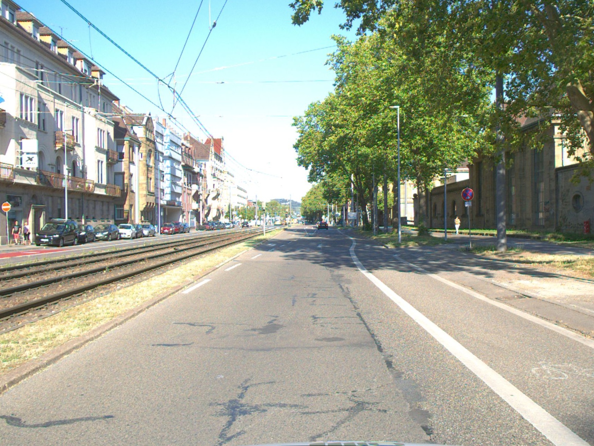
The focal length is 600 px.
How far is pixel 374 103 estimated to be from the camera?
4586cm

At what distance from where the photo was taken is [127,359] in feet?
22.2

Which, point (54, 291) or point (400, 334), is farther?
point (54, 291)

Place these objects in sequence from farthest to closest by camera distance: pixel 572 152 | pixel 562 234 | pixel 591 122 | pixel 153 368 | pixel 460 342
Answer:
1. pixel 562 234
2. pixel 572 152
3. pixel 591 122
4. pixel 460 342
5. pixel 153 368

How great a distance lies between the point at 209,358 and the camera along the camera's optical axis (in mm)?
6825

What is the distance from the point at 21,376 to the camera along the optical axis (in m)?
5.79

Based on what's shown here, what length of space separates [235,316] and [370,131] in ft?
114

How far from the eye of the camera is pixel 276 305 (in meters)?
11.2

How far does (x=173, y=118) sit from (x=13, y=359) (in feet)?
64.2

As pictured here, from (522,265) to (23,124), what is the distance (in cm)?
4048

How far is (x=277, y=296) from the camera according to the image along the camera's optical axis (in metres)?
12.5

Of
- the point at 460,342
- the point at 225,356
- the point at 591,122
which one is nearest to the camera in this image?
the point at 225,356

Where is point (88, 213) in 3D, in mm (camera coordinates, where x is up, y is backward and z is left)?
(972, -63749, 21759)

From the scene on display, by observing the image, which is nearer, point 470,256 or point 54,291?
point 54,291

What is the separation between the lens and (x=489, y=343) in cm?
773

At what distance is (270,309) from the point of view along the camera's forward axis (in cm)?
1068

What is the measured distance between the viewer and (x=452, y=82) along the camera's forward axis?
2238cm

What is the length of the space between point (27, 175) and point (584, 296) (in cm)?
4518

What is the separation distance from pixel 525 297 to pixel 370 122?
105 feet

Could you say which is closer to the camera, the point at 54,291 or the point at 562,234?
the point at 54,291

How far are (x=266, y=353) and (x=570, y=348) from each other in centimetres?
386

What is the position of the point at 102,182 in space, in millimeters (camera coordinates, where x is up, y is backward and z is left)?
(4204, -65777, 20979)

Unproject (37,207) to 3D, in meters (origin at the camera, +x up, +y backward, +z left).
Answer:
(1.23, -50.51, 21.38)
